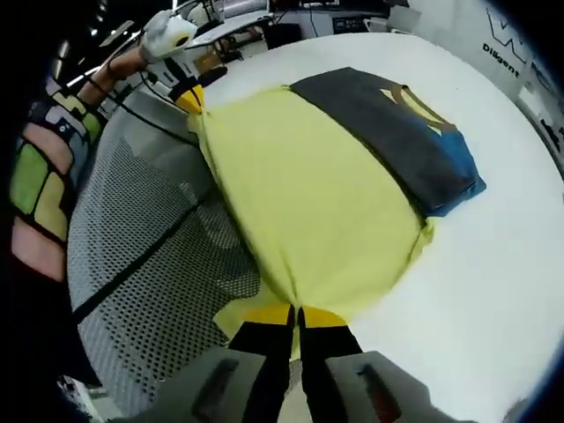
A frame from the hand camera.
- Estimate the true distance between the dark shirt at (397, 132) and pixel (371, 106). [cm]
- 6.5 cm.
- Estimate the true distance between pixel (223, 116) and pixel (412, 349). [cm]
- 38.5 cm.
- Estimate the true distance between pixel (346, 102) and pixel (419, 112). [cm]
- 12.6 cm.
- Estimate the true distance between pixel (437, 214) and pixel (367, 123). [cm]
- 14.9 cm.
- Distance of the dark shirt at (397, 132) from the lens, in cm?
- 20.3 cm.
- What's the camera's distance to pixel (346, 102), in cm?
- 23.7 cm.
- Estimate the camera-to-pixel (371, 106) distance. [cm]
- 22.7 cm.
